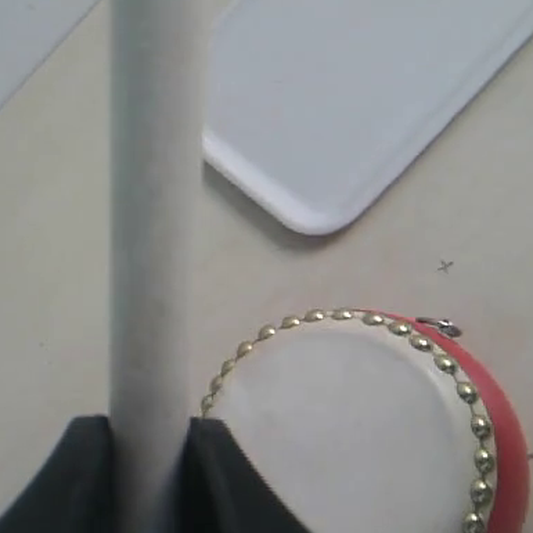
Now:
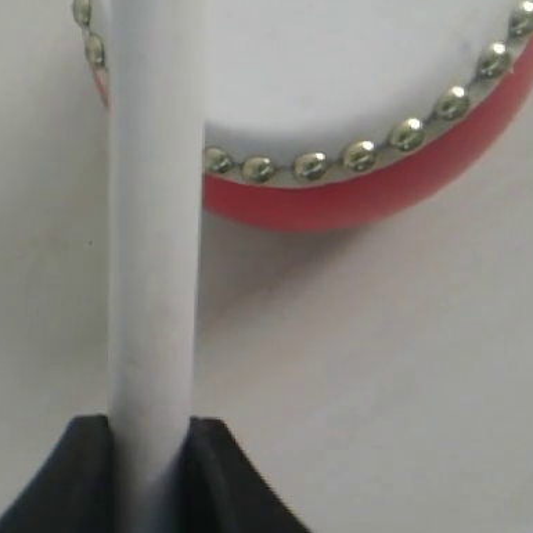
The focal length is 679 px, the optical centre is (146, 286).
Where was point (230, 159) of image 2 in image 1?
out of view
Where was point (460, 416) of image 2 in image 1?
out of view
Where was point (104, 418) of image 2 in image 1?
on the gripper
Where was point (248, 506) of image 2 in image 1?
on the gripper
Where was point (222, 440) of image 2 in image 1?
on the gripper
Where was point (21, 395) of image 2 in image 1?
out of view
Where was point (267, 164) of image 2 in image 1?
out of view
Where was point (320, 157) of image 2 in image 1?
out of view
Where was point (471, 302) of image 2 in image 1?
out of view
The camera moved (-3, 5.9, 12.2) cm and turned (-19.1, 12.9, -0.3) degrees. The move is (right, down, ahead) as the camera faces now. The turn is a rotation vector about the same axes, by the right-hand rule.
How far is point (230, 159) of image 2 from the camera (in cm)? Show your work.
Same point in image 1: out of view, so can't triangulate
Estimated depth ≈ 17.7 cm
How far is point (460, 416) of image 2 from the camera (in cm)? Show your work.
Same point in image 1: out of view, so can't triangulate
Estimated depth ≈ 25.3 cm
